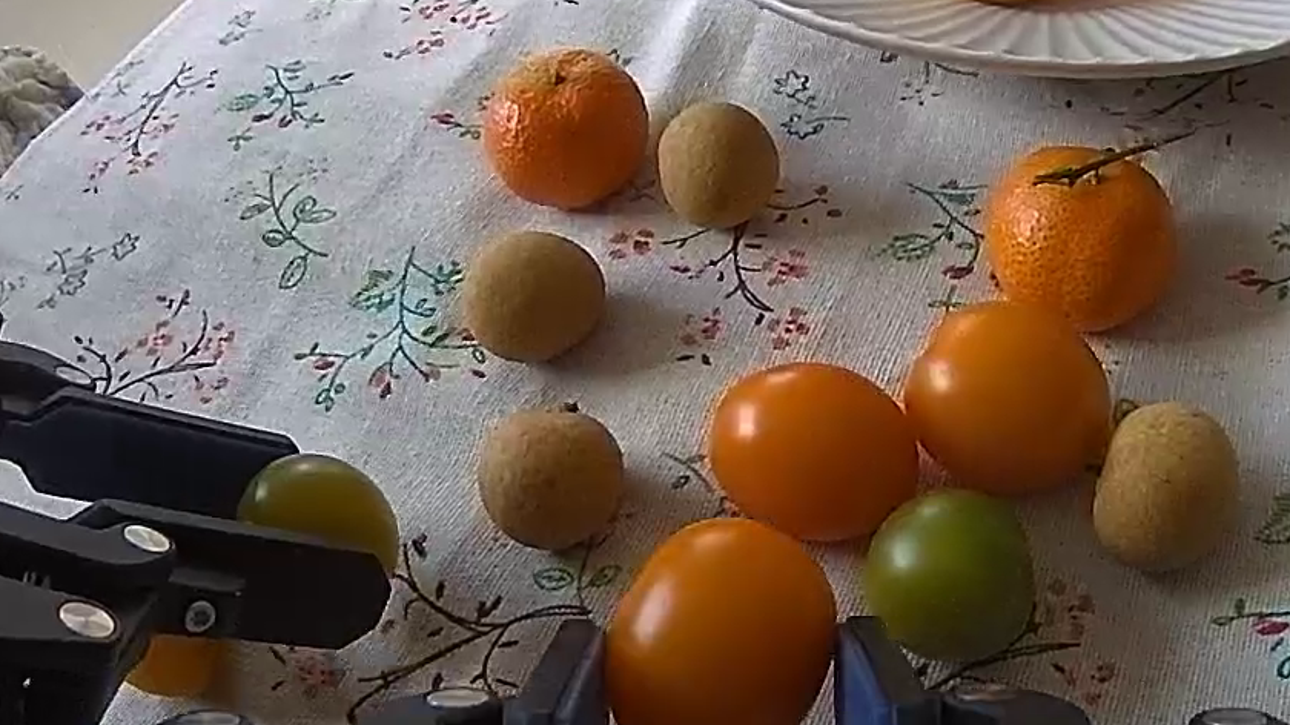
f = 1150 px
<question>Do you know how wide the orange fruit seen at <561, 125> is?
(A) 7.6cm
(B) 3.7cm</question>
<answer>B</answer>
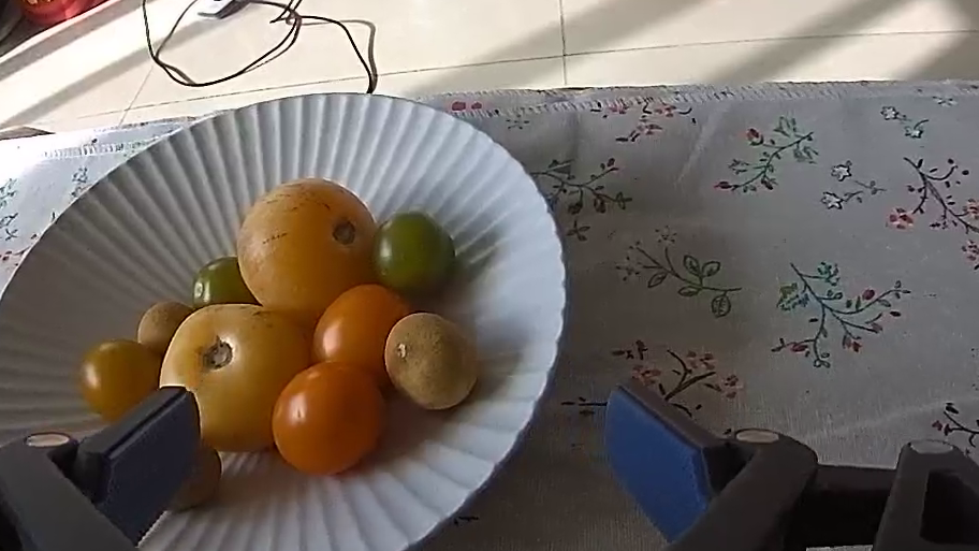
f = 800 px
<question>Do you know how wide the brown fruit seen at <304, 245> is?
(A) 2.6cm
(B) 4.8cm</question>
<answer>B</answer>
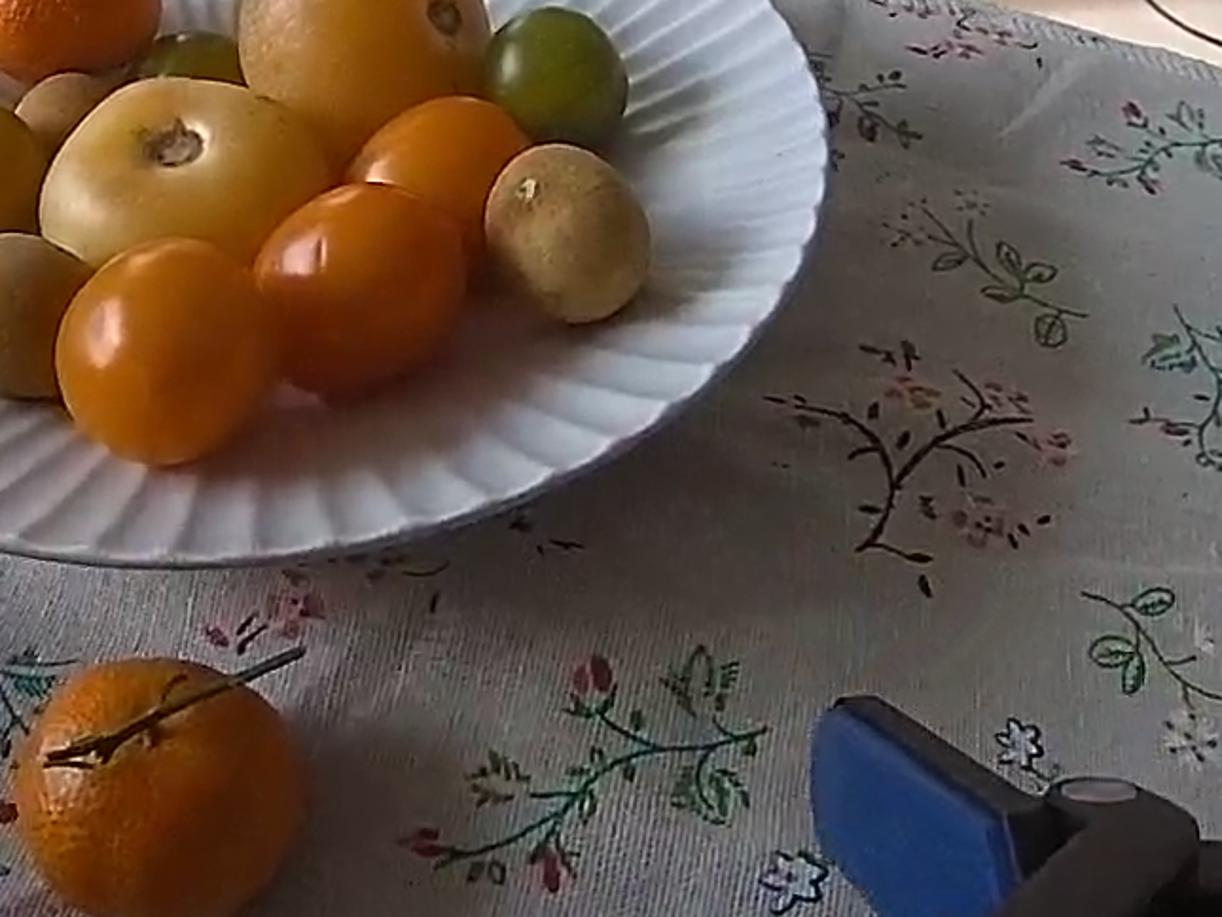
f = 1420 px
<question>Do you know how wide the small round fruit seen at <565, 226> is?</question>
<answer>2.8cm</answer>
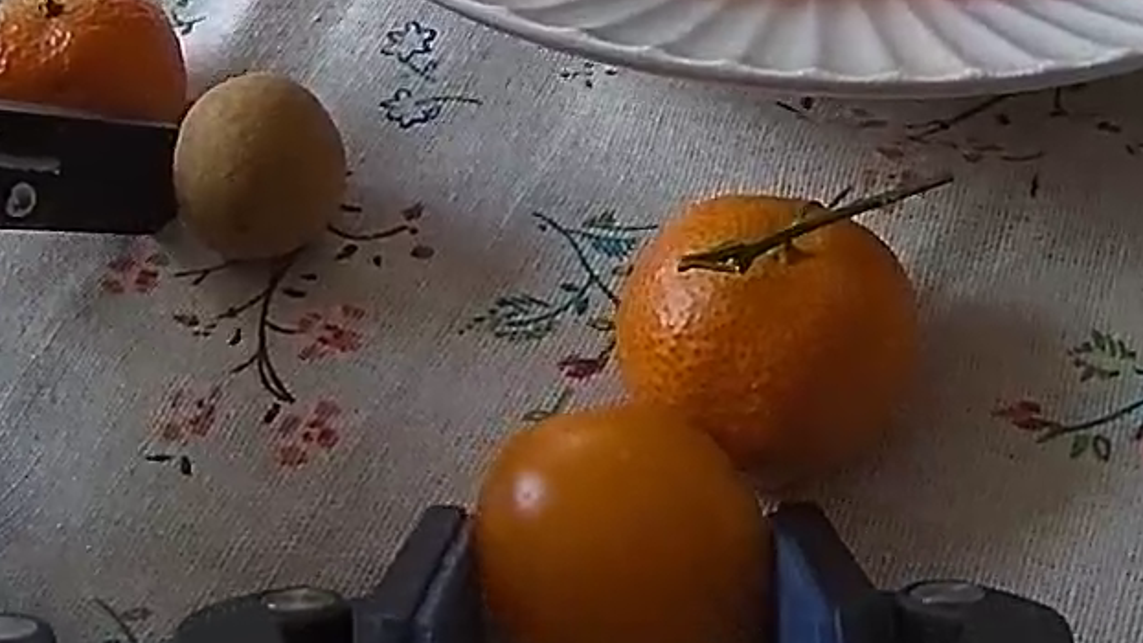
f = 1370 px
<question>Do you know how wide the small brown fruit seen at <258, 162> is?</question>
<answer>2.5cm</answer>
